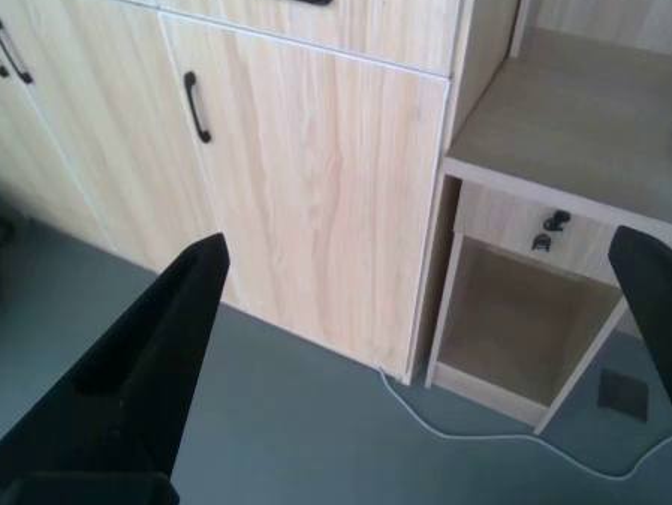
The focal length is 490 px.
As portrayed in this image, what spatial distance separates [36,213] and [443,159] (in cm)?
108.0

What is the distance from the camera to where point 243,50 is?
642 millimetres

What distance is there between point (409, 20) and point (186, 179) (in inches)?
19.85

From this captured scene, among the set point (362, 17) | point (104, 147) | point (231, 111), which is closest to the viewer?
point (362, 17)

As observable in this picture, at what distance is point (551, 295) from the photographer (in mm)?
1050

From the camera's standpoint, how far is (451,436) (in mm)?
980

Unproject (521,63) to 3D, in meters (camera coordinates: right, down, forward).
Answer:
(0.287, -0.289, 0.748)

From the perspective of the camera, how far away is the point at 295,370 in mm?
1072

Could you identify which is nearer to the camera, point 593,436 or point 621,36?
point 621,36

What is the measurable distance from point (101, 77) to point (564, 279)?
3.239ft

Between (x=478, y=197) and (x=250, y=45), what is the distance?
34.6 centimetres

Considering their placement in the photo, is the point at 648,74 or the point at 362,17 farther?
the point at 648,74

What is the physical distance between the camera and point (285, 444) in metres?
0.97

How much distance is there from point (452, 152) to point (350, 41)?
0.18 meters

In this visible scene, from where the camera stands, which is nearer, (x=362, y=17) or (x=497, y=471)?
(x=362, y=17)

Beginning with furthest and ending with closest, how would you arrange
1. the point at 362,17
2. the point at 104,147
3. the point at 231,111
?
the point at 104,147 > the point at 231,111 > the point at 362,17

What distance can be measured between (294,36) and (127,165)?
48.1cm

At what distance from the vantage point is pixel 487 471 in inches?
36.89

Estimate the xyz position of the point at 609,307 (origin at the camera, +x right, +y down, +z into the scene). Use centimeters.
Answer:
(41.2, 8.4, 70.9)

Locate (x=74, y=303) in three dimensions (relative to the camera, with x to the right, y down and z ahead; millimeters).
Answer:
(-605, 121, 1181)

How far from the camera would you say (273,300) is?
1.02 meters

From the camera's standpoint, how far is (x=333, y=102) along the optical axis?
2.071 ft

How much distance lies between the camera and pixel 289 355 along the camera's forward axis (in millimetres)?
1093
